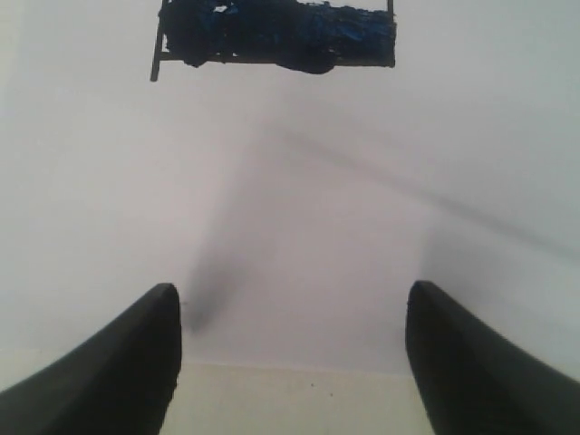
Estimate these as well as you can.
1. Compute the depth of point (436, 163) in camera coordinates. I need it in cm.
14.0 cm
2. Compute the depth of the drawn square at (276, 33) in camera coordinates. I need it in cm.
15.6 cm
3. Compute the depth of point (182, 169) in camera coordinates. I need it in cm.
14.6 cm
4. Compute the depth of point (276, 82) in camera coordinates. I need it in cm.
15.2 cm
5. Compute the depth of point (26, 340) in camera coordinates. I need it in cm.
13.4 cm
6. Compute the depth of point (14, 276) in camera coordinates. I need it in cm.
13.9 cm
7. Looking at this photo, what's the depth of point (53, 184) in cm?
14.7 cm
8. What distance is point (129, 234) from the camera at in cm?
14.1 cm
